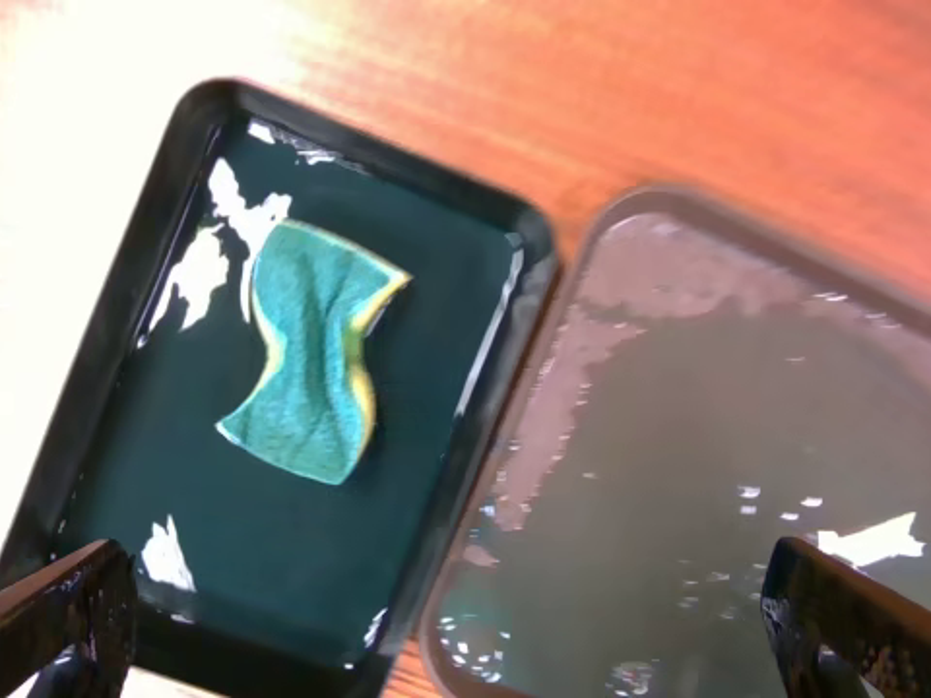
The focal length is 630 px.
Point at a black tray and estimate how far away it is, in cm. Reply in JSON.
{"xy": [315, 555], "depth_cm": 33.0}
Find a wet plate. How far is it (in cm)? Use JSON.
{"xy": [763, 406], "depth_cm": 35.0}
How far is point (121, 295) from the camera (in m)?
0.30
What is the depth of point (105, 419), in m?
0.32
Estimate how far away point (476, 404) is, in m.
0.34
